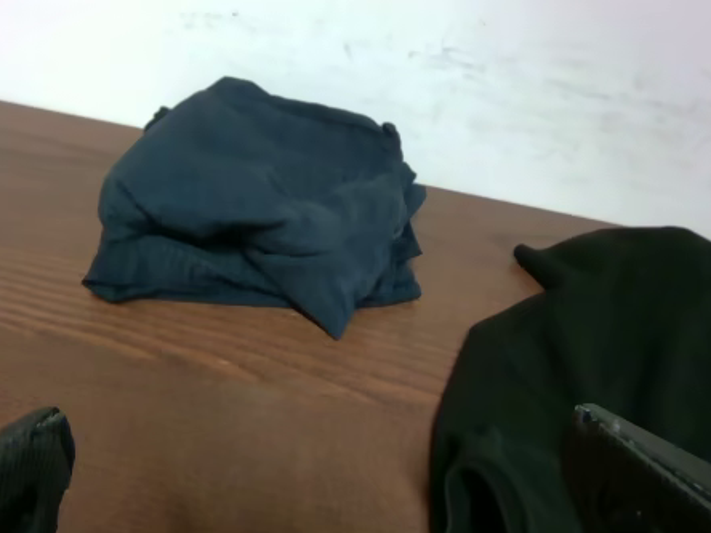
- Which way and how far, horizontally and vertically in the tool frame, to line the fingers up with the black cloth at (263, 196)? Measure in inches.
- 1.5 in to the left and 1.9 in down.
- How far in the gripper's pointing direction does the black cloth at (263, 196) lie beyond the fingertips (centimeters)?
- 25.6 cm.
